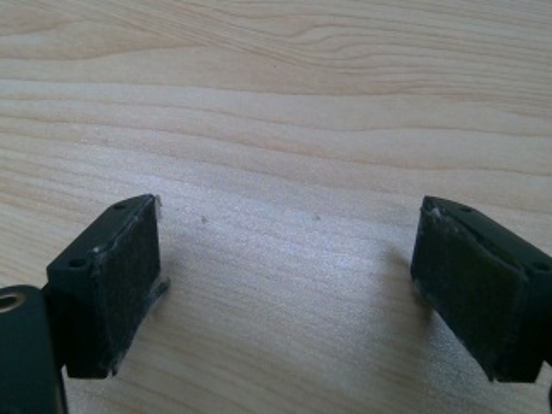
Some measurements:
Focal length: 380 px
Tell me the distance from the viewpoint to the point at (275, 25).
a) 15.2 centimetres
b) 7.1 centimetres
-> a
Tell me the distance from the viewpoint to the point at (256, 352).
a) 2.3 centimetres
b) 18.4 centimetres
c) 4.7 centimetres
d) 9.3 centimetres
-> d
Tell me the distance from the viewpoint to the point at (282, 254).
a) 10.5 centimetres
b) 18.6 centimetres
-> a
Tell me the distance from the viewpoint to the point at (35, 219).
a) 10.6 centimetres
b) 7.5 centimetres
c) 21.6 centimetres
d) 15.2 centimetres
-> a
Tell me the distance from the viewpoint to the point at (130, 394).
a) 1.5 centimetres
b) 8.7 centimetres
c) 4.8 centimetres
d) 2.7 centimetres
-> b
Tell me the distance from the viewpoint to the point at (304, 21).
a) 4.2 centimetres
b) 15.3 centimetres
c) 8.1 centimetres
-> b
